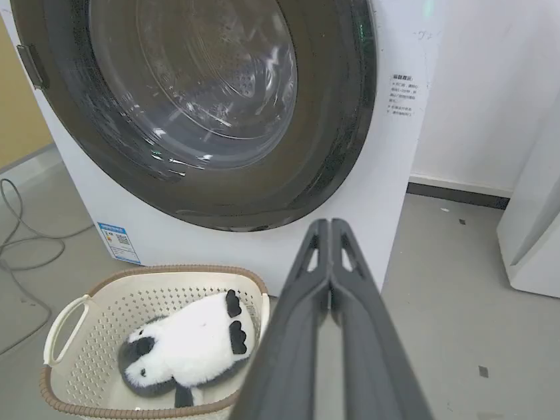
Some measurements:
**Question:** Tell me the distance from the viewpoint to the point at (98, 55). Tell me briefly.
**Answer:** In camera coordinates, the point at (98, 55) has a depth of 49.2 centimeters.

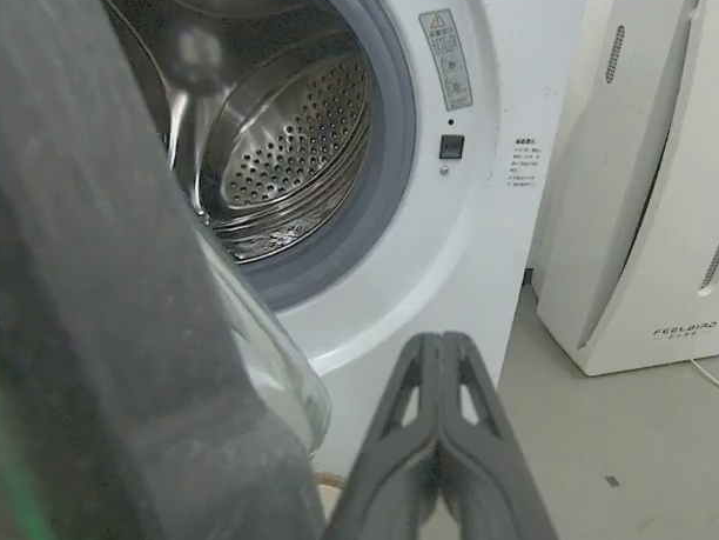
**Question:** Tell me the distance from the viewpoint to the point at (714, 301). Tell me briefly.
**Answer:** In camera coordinates, the point at (714, 301) has a depth of 93.9 centimeters.

